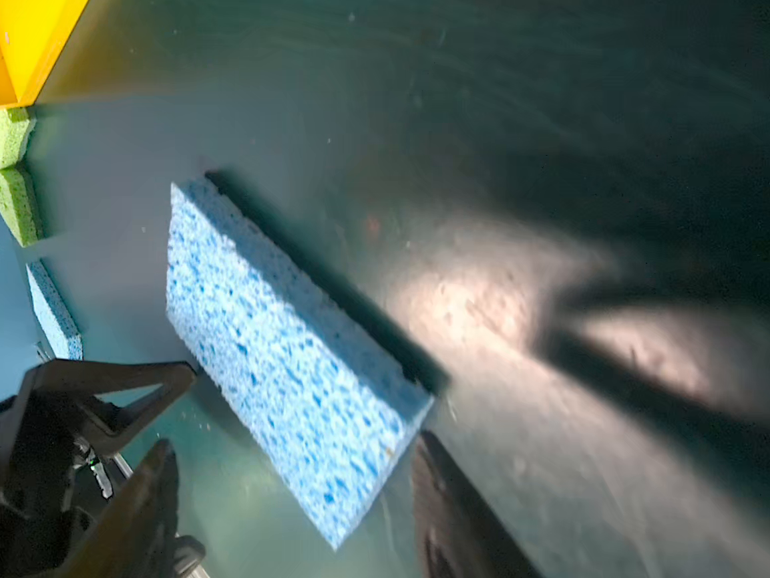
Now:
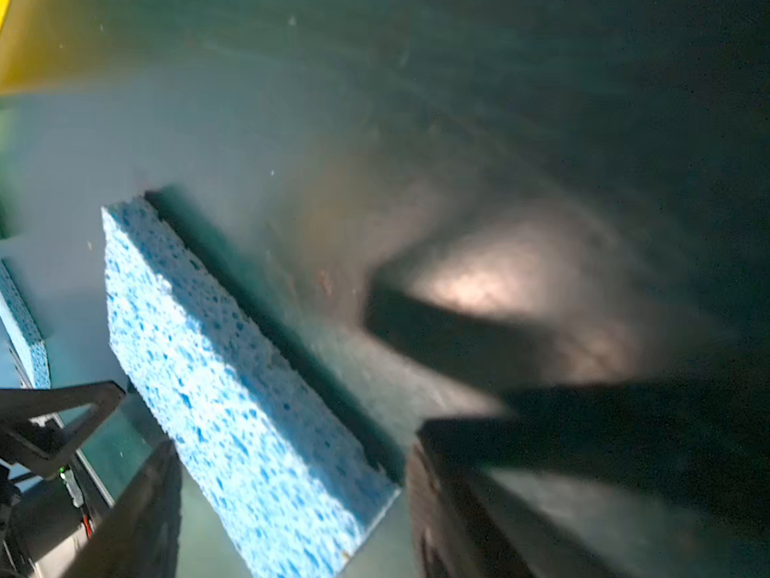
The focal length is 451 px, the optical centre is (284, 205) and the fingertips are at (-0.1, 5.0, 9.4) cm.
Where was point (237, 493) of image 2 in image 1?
[288, 426]
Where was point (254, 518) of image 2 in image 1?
[303, 445]
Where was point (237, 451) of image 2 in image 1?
[291, 384]
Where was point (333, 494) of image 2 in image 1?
[380, 398]
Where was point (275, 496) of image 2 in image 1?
[326, 417]
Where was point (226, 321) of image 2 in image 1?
[282, 272]
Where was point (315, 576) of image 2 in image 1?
[360, 485]
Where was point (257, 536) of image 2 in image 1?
[306, 463]
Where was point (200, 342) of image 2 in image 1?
[261, 289]
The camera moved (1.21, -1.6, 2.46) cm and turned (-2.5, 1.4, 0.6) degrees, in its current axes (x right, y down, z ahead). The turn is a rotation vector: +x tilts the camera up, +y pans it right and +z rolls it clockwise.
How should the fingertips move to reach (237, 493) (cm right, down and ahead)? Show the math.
Same point in image 1: (288, 426)
Lens distortion: small
Corrected for the turn = (288, 426) rotated by (2.5, -1.4, -0.6) degrees = (279, 402)
Parallax in y = 402 - 493 = -91 px
Pixels from centre = 402 - 205 = 197 px
Depth = (focal length * move down - pixels from centre * move ahead) / parallax = (451 * (-1.6) - 197 * 2.46) / (-91) = (-721.6 - 484.62) / (-91) = -1206.22 / (-91) = 13.3 cm
Right of the camera ~ -1.4 cm
Down from the camera ~ 8.0 cm
From the fingertips = (right, down, depth) - fingertips = (-1.4, 8.0, 13.3) - (-0.1, 5.0, 9.4) = (-1.3, 3.0, 3.9) cm
Is that point where the fingertips would close? no
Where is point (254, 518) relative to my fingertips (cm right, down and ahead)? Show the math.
Same point in image 1: (303, 445)
Lens distortion: small
Corrected for the turn = (303, 445) rotated by (2.5, -1.4, -0.6) degrees = (294, 420)
Parallax in y = 420 - 518 = -98 px
Pixels from centre = 420 - 205 = 215 px
Depth = (focal length * move down - pixels from centre * move ahead) / parallax = (451 * (-1.6) - 215 * 2.46) / (-98) = (-721.6 - 528.9) / (-98) = -1250.5 / (-98) = 12.8 cm
Right of the camera ~ -0.9 cm
Down from the camera ~ 8.4 cm
From the fingertips = (right, down, depth) - fingertips = (-0.9, 8.4, 12.8) - (-0.1, 5.0, 9.4) = (-0.8, 3.4, 3.4) cm
Is that point where the fingertips would close? no
